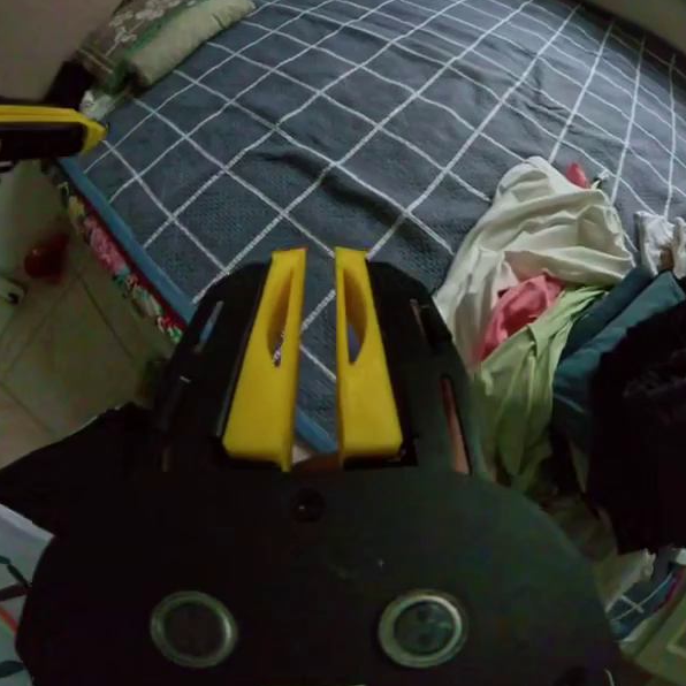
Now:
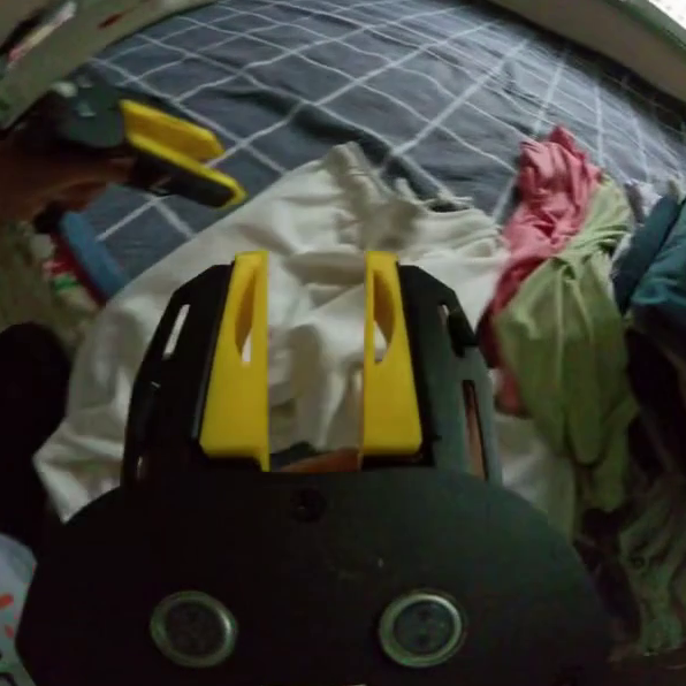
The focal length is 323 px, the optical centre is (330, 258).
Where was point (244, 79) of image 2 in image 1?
[279, 137]
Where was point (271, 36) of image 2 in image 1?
[299, 70]
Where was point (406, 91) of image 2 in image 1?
[424, 131]
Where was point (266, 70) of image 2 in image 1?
[298, 123]
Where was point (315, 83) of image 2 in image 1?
[341, 134]
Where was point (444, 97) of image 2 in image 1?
[461, 132]
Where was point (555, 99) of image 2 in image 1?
[583, 108]
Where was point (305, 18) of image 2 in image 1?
[333, 35]
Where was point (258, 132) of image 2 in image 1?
[295, 200]
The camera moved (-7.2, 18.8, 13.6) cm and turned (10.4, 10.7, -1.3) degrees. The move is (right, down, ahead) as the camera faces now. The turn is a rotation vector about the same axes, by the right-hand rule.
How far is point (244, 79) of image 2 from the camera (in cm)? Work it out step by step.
Same point in image 1: (279, 137)
Lens distortion: too large to triangulate
Depth by eye: about 54.1 cm
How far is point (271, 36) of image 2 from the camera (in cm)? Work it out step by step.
Same point in image 1: (299, 70)
Lens distortion: too large to triangulate
Depth by eye: about 68.0 cm
